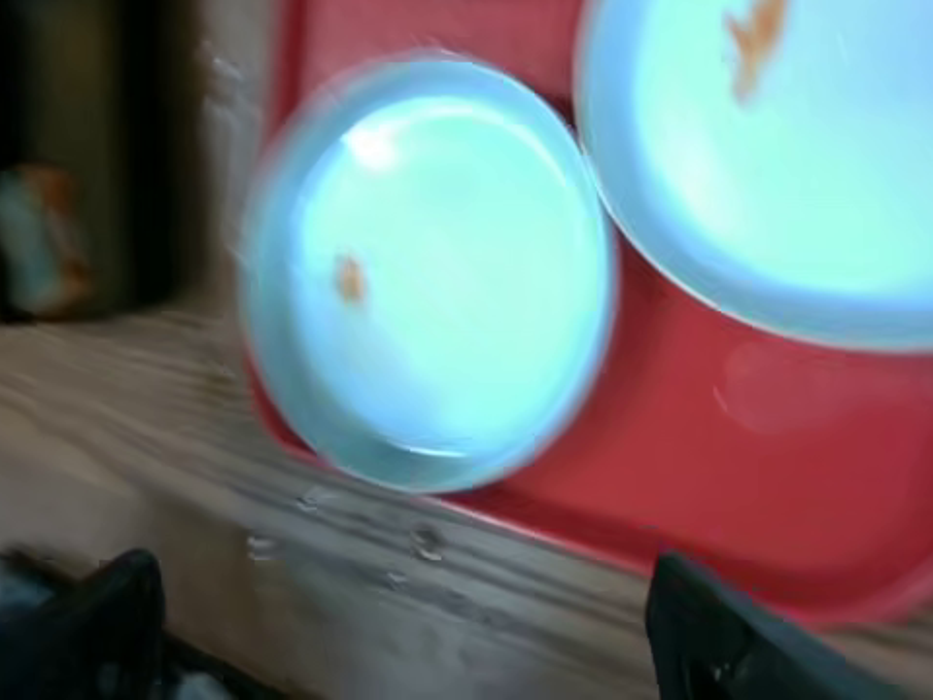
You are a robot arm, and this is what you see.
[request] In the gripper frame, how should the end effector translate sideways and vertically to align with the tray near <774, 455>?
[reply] 12.7 cm right / 5.3 cm down
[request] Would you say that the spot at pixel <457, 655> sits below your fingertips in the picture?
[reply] yes
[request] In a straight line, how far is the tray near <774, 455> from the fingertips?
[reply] roughly 17.7 cm
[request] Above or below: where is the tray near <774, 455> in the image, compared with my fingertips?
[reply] above
